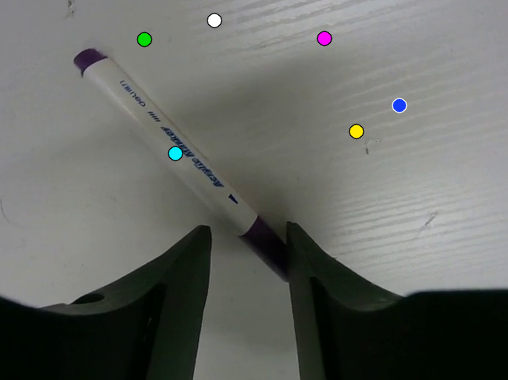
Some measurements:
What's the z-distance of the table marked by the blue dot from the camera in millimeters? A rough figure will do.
approximately 129 mm
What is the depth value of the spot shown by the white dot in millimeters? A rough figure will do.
approximately 126 mm
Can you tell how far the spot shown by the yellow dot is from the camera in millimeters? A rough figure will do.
approximately 134 mm
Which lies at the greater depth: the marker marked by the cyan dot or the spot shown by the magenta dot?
the marker marked by the cyan dot
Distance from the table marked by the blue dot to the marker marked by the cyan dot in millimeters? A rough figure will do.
approximately 91 mm
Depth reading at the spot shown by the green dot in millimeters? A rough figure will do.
approximately 131 mm
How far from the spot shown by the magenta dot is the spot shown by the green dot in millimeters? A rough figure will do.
approximately 67 mm
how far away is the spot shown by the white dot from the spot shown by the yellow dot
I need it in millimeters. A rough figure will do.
approximately 68 mm
